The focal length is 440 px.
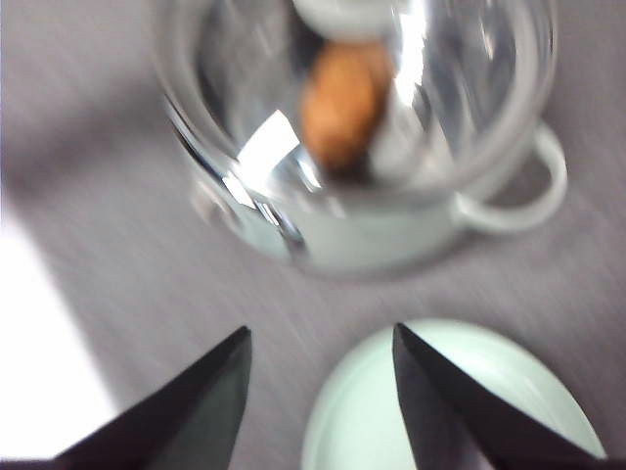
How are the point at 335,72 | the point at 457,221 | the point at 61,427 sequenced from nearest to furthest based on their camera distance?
the point at 457,221 → the point at 335,72 → the point at 61,427

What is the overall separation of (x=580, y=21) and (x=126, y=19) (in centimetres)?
46.9

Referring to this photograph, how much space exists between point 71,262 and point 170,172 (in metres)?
0.11

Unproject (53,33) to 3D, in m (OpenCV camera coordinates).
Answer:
(-0.282, -0.210, 0.466)

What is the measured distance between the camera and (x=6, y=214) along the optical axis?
0.40 m

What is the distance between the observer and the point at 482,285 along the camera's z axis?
0.36 m

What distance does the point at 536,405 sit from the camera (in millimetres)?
319

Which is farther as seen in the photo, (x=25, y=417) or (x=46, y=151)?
(x=46, y=151)

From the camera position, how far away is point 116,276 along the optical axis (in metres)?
0.37

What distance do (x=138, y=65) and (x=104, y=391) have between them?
1.021 feet

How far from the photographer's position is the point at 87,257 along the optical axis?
15.00 inches

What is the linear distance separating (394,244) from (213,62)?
18.5 cm

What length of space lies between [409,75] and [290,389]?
274 millimetres

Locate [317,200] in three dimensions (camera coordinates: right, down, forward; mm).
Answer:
(-2, -19, 243)

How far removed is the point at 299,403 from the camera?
0.33 meters

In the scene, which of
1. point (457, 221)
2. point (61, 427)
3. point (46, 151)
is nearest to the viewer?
point (457, 221)

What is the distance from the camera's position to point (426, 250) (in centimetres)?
30.8

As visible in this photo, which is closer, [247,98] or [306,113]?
[306,113]

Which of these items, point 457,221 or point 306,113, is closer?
point 457,221

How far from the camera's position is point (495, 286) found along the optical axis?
36.0 centimetres

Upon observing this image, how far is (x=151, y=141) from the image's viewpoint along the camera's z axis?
420 millimetres

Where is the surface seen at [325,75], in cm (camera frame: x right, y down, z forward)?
(0.3, -11.2, 31.5)

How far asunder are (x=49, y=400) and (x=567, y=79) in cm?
53.2
